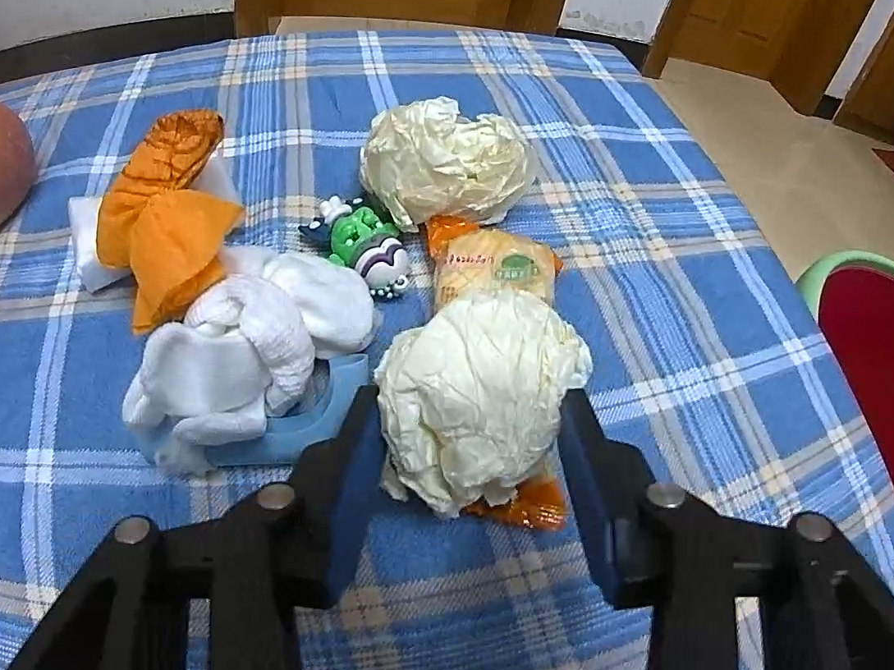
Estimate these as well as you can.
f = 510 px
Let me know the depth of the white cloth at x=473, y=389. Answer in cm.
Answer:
10.9 centimeters
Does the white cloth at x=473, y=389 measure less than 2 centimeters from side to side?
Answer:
no
